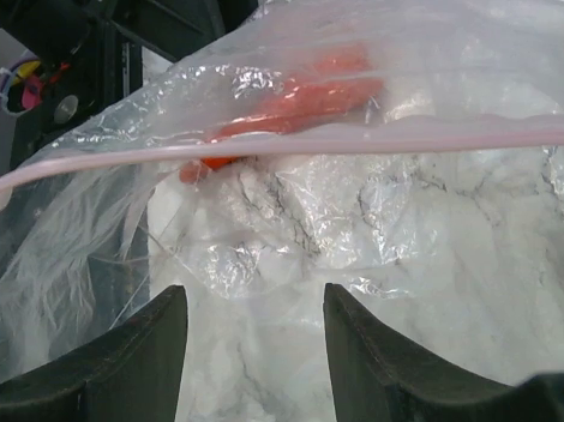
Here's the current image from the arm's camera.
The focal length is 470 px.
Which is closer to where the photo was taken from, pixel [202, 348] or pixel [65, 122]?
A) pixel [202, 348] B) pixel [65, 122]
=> A)
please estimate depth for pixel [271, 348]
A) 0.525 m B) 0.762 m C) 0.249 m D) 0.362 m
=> C)
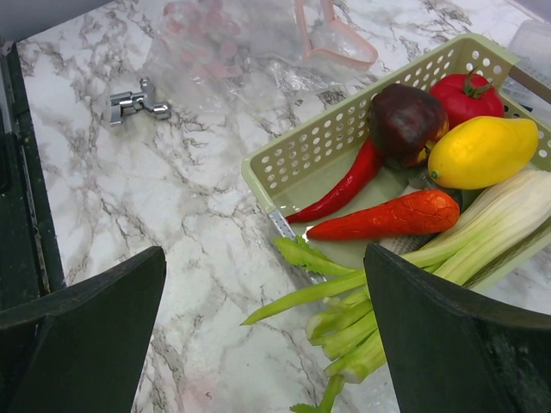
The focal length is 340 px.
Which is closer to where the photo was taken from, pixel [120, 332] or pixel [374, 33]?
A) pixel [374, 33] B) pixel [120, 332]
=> B)
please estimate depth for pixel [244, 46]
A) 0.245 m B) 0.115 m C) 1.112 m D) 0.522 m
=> D)
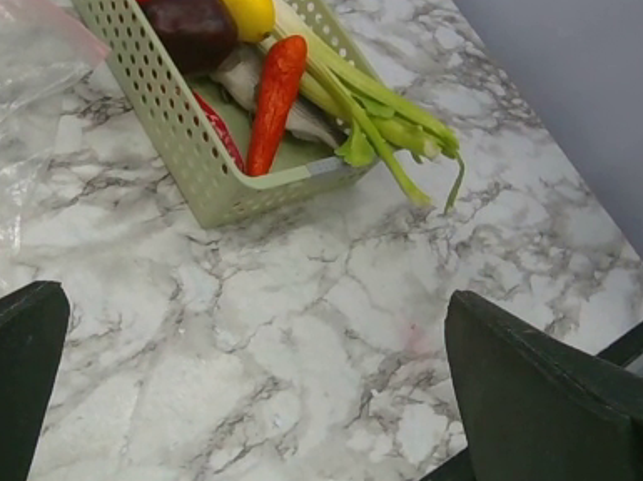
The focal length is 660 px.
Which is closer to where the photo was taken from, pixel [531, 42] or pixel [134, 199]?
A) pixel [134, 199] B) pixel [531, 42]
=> A)
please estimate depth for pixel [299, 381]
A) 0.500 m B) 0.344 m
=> A)
